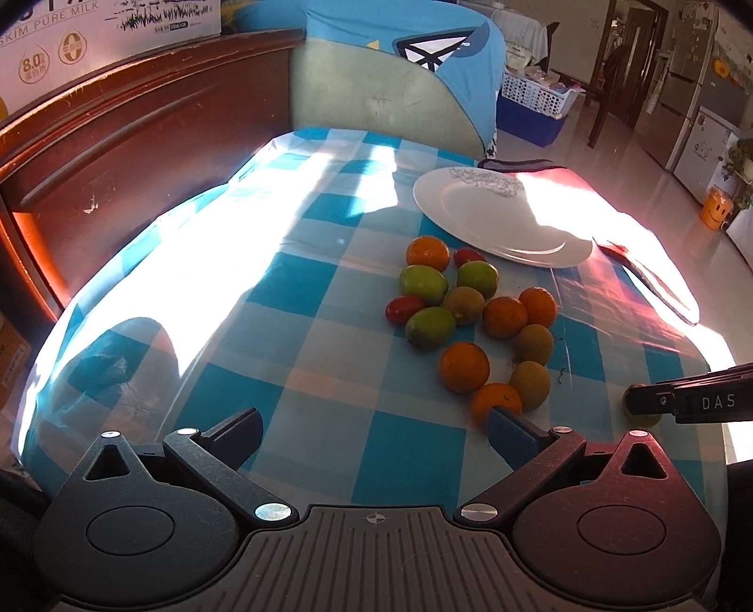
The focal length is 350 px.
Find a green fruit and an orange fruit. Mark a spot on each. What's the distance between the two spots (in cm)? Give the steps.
Green fruit: pixel (429, 328), depth ≈ 21.7 cm
Orange fruit: pixel (429, 251), depth ≈ 26.1 cm
Gap across the image ≈ 5.8 cm
Depth gap = 26.1 - 21.7 = 4.4 cm
Distance = √(gap across the image² + depth gap²) = √(5.8² + 4.4²) = 7.3 cm
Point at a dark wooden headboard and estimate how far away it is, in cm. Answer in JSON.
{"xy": [155, 130], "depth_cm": 23.3}
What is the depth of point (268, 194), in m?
0.357
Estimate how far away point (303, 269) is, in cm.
27.4
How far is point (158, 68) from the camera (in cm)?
18.5
